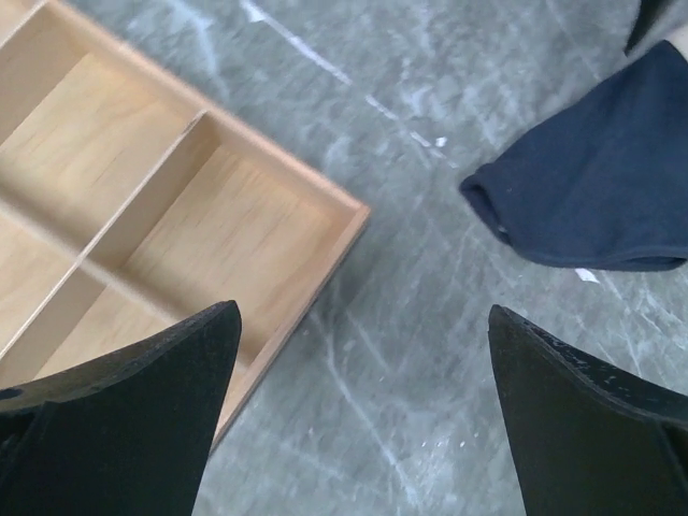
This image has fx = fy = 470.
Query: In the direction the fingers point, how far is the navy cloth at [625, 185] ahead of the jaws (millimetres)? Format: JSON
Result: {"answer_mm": 178}
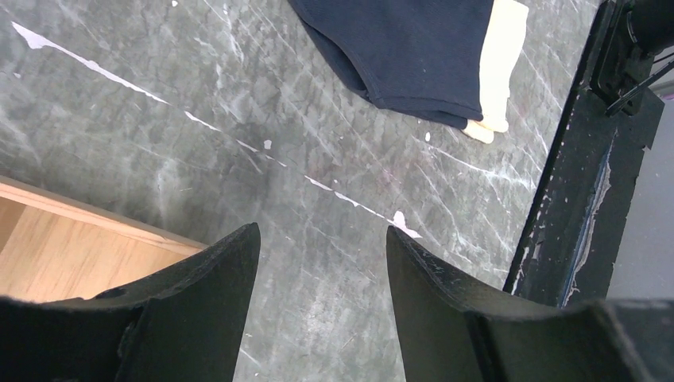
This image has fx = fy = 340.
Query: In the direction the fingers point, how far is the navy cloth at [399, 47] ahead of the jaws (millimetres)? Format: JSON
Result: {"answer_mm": 203}
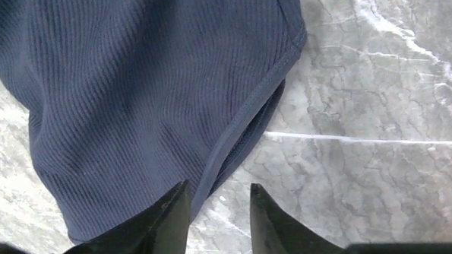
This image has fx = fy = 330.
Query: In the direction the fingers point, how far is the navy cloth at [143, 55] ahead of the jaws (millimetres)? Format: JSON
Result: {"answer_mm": 50}
